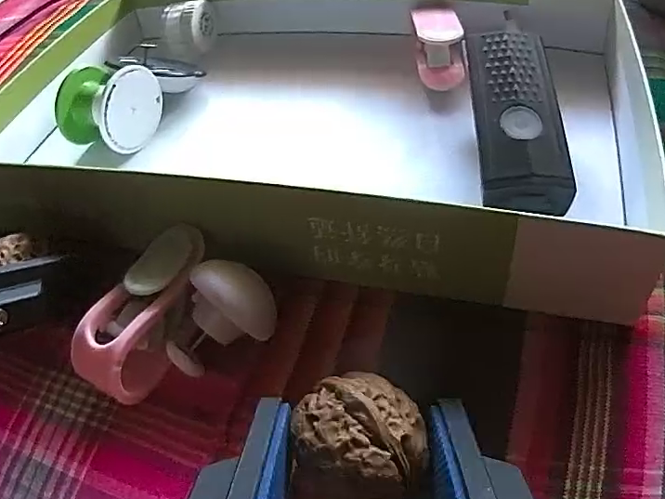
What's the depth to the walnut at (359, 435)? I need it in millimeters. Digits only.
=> 109
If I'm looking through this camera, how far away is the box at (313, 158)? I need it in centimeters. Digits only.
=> 19.9
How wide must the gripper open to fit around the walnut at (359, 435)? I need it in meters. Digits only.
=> 0.029
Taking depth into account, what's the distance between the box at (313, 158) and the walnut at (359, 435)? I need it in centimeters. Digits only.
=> 11.6
